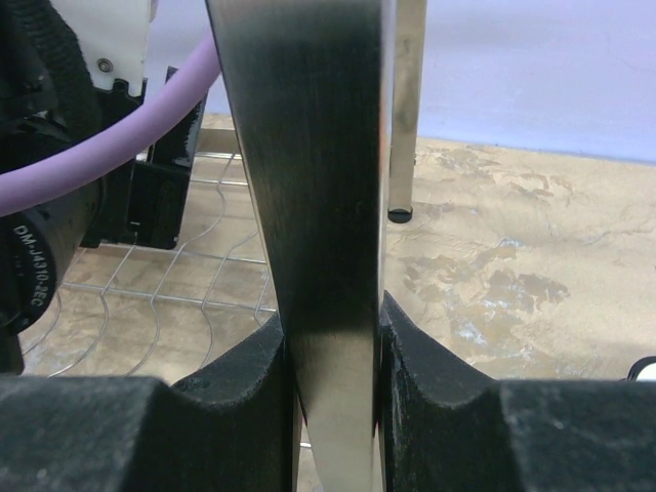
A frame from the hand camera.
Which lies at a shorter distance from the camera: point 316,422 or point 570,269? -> point 316,422
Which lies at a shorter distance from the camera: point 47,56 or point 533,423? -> point 533,423
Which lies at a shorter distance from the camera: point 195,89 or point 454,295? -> point 195,89
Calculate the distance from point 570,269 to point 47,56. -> 36.3cm
